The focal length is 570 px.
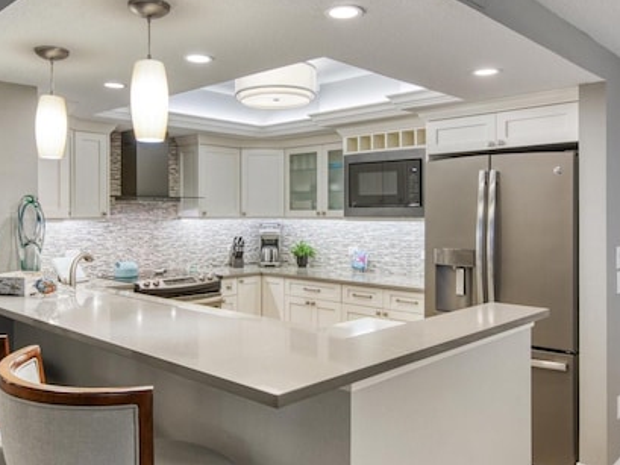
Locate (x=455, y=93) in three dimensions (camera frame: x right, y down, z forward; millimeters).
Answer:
(865, -835, 3394)

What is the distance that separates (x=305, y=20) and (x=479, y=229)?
6.50 ft

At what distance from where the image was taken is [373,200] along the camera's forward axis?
4732 millimetres

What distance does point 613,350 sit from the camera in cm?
328

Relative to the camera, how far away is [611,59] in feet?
10.4

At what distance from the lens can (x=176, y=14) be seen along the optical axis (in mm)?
1982

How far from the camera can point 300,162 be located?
5.65 meters

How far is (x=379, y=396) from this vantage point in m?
1.64

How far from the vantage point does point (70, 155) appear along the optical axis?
4290mm

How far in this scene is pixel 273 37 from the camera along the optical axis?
2.24 m

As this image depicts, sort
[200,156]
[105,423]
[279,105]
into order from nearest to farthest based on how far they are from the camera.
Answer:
1. [105,423]
2. [279,105]
3. [200,156]

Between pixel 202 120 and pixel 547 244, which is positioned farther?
pixel 202 120

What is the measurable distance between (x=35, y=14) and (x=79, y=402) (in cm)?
144

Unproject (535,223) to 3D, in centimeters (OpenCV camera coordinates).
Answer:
(132, -6, 339)

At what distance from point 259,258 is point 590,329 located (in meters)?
3.62

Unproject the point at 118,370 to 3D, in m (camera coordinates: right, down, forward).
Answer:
(-0.80, 0.57, 2.35)

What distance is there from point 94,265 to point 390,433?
3.82 metres

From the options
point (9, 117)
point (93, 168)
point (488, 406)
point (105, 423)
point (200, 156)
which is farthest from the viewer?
point (200, 156)

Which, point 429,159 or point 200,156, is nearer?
point 429,159

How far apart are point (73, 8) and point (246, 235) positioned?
4377mm

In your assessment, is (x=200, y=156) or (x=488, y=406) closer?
(x=488, y=406)

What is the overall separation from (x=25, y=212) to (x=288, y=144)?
3.10 metres

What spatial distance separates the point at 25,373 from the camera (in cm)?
151
